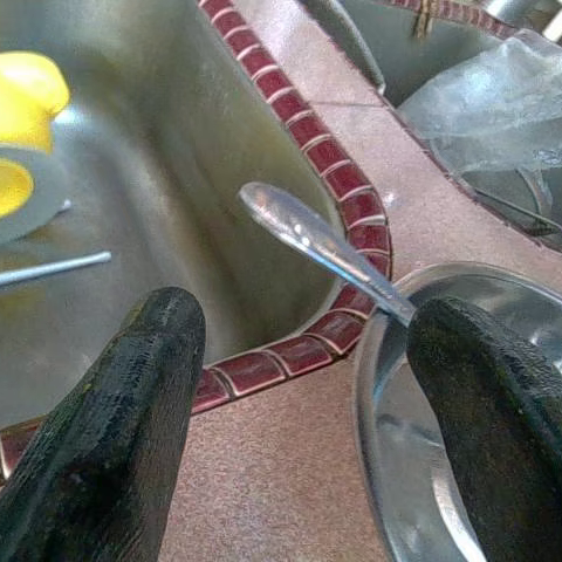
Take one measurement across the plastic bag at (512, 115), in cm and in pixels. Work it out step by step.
Real size ≈ 15.8 cm
Endpoints: (474, 58), (546, 167)
Apparent size = sqrt((546 - 474)^2 + (167 - 58)^2) = 131 px
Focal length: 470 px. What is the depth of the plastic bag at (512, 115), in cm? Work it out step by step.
Depth = focal length * real size / apparent size = 470 * 15.8 / 131 = 56.7 cm
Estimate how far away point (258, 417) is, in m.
0.137
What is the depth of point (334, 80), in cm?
28.7
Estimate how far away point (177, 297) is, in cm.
10.1
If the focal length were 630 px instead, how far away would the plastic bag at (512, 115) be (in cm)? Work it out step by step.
Depth = focal length * real size / apparent size = 630 * 15.8 / 131 = 76.0 cm
